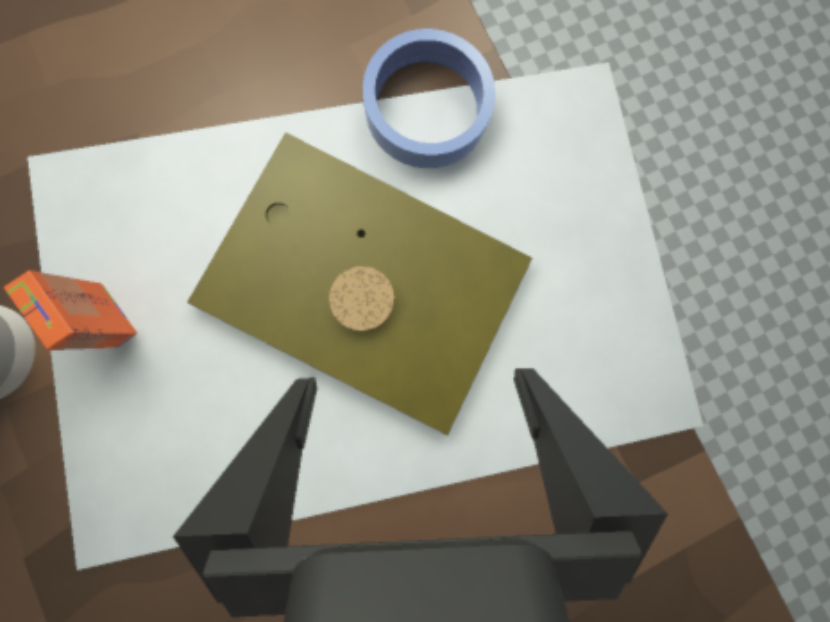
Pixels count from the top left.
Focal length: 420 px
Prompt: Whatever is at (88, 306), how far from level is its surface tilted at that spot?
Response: 90°

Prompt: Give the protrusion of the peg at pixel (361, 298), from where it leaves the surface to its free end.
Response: 0.3 inches

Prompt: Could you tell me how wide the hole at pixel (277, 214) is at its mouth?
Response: 0.7 inches

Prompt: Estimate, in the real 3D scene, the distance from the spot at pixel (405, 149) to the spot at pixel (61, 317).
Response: 8.8 inches

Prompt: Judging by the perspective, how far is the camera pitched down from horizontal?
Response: 86°

